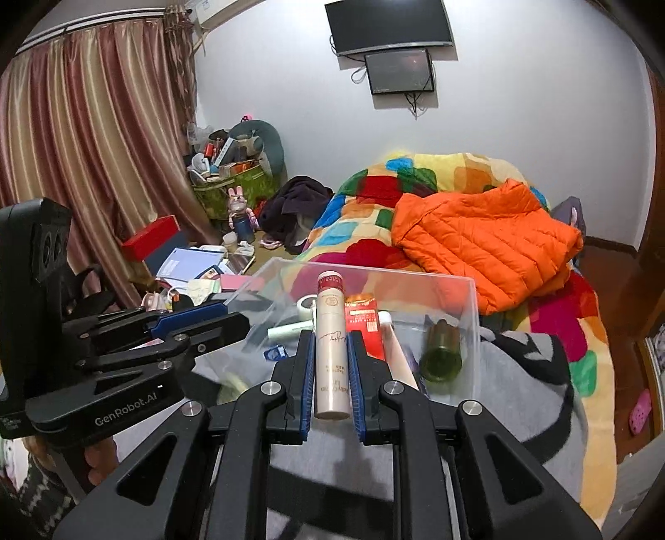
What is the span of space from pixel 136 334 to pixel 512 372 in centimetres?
33.2

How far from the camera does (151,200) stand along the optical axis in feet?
4.797

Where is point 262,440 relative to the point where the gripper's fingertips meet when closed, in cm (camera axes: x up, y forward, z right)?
(-0.6, -7.3, -1.8)

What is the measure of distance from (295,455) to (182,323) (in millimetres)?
149

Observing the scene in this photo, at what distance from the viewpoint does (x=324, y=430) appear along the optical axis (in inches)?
8.10

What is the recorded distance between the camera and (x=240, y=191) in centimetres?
120.7

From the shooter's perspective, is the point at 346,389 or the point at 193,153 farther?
the point at 193,153

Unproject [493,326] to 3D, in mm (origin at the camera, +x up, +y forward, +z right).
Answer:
(-100, 425, 329)

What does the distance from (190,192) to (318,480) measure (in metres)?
2.028

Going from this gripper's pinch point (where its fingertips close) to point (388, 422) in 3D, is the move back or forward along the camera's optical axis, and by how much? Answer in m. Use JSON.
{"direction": "back", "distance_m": 0.063}

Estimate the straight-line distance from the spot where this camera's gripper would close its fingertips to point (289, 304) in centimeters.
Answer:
24.5

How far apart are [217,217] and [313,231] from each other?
130.7 cm

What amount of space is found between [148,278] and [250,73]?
1.652 meters

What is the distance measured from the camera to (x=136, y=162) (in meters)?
1.293

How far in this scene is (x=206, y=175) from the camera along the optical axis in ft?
5.622

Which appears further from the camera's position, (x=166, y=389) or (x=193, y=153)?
(x=193, y=153)

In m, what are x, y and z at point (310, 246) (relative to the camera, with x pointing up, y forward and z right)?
(0.095, 0.825, -0.054)

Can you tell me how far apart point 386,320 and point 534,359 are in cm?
18.2

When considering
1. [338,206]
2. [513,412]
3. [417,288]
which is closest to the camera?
[513,412]

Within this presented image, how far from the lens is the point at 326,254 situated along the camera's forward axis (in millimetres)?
603

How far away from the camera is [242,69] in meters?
1.437

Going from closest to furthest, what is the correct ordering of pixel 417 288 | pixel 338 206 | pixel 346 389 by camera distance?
pixel 346 389 → pixel 417 288 → pixel 338 206

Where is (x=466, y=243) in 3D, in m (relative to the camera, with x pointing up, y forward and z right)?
(0.068, 0.479, 0.290)

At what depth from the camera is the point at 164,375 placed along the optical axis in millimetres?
83

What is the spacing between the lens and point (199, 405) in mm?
65

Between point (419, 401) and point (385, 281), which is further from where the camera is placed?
point (385, 281)

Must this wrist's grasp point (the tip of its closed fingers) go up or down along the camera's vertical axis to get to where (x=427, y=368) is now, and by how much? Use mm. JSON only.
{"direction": "down", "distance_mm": 48}
